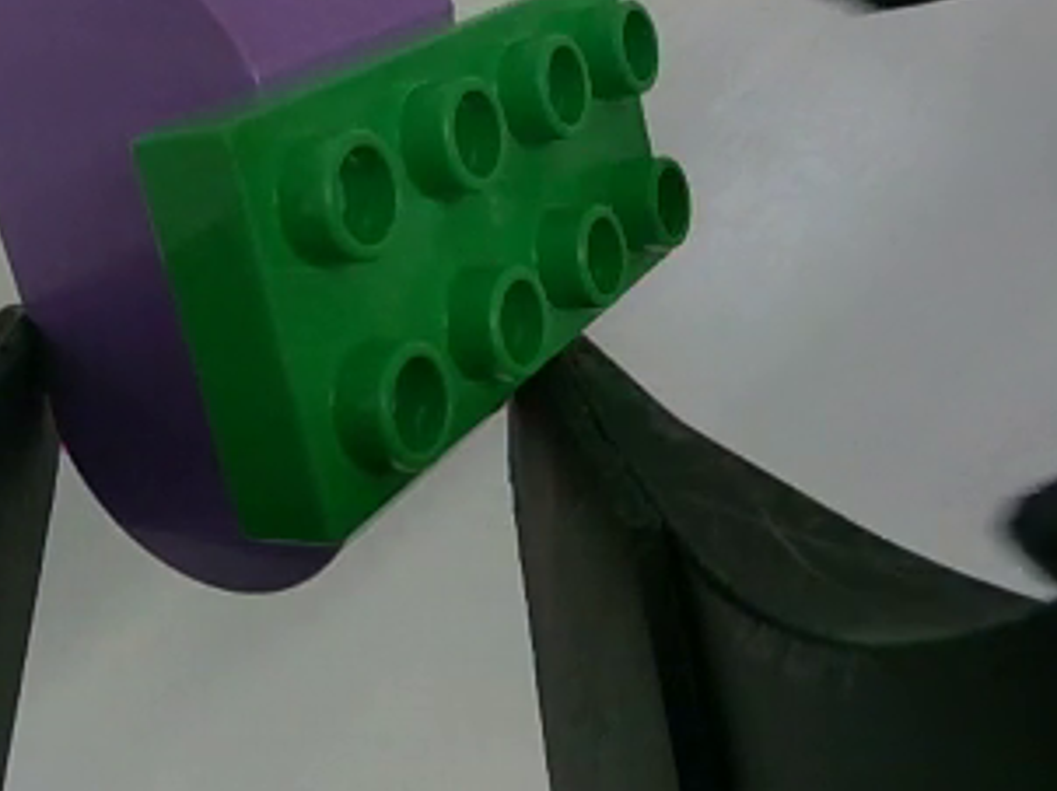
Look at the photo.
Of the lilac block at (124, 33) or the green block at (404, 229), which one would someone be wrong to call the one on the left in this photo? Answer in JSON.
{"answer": "the green block"}
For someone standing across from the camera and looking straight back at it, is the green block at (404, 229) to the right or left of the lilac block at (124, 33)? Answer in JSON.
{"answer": "left"}
